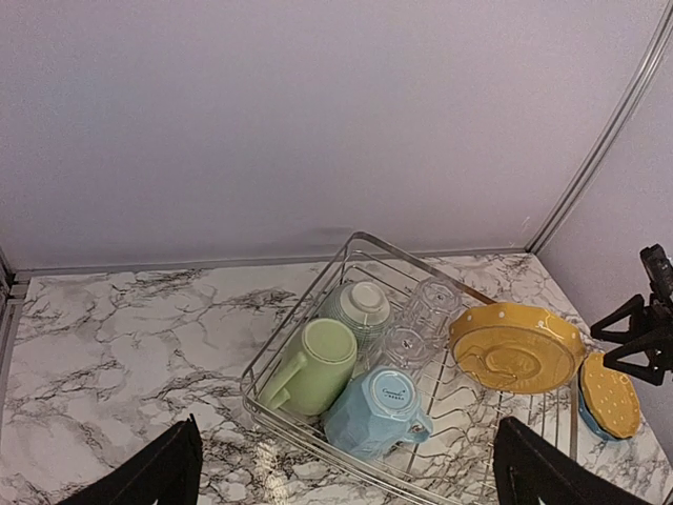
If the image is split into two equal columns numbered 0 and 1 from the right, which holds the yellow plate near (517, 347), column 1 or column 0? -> column 0
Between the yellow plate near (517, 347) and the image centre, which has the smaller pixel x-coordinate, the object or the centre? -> the centre
